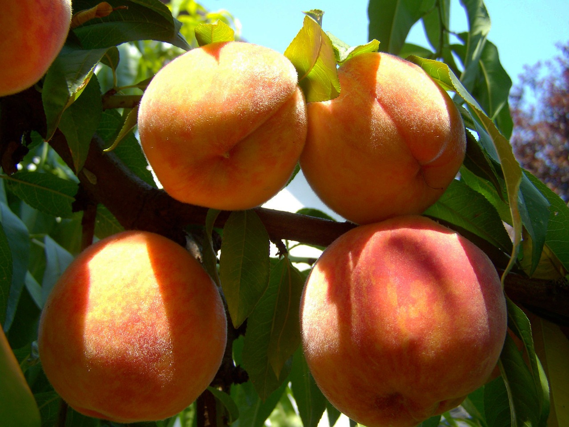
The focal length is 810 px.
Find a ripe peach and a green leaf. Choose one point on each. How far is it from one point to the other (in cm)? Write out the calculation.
Ripe peach: pixel (132, 328), depth ≈ 31.4 cm
Green leaf: pixel (496, 142), depth ≈ 30.9 cm
Difference across the image ≈ 15.8 cm
Depth difference = 31.4 − 30.9 = 0.5 cm
Distance = √(difference across the image² + depth difference²) = √(15.8² + 0.5²) = 15.8 cm
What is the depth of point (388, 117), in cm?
32.6
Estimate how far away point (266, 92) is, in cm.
30.7
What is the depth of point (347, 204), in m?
0.337
